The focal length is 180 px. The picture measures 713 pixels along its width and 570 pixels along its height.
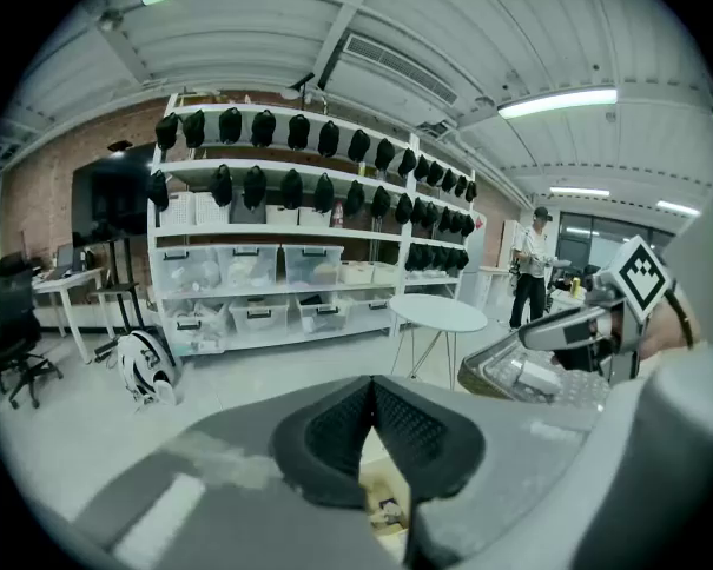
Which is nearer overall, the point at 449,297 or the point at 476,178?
the point at 449,297

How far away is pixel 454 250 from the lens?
1.838 meters

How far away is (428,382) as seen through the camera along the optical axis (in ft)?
3.824

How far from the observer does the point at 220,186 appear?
2.781ft

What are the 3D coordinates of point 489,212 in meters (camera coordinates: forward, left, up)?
(2.965, -2.717, 1.513)

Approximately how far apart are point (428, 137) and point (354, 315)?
245.9cm

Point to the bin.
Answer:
[384,509]

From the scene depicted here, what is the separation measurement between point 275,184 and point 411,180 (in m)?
1.199

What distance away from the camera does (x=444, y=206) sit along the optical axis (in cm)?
163.4

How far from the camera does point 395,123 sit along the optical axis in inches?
65.84

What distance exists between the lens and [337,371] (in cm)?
127.4

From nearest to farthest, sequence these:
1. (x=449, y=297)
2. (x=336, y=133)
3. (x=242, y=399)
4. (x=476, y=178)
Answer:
(x=242, y=399) < (x=336, y=133) < (x=449, y=297) < (x=476, y=178)

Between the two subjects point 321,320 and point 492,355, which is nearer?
point 492,355

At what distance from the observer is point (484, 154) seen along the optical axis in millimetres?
2357

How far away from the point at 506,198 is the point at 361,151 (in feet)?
13.590

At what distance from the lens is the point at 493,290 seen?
2.836 meters

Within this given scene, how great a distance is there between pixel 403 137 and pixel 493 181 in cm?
216.4

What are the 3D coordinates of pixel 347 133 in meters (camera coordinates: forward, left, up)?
(1.166, 0.088, 1.203)
